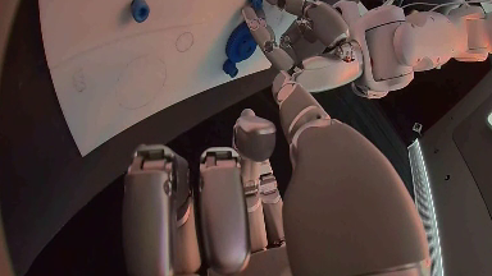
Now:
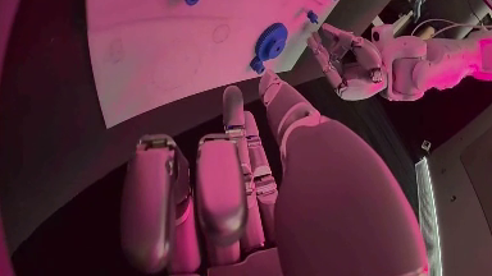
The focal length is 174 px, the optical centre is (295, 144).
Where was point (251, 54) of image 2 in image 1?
[222, 57]
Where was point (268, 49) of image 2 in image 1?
[239, 50]
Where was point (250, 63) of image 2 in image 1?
[222, 67]
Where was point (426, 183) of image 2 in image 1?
[419, 165]
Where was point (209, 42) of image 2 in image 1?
[173, 54]
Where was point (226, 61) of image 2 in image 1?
[195, 70]
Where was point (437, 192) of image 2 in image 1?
[431, 173]
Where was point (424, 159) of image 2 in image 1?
[416, 141]
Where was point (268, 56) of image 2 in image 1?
[240, 57]
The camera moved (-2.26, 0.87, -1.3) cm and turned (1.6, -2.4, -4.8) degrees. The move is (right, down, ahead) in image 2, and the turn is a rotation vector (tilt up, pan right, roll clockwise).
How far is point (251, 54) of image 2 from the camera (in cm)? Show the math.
Same point in image 1: (222, 57)
Lens distortion: too large to triangulate
Estimated depth ~ 26.7 cm
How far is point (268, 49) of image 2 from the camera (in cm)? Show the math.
Same point in image 1: (239, 50)
Lens distortion: too large to triangulate
Estimated depth ~ 26.1 cm
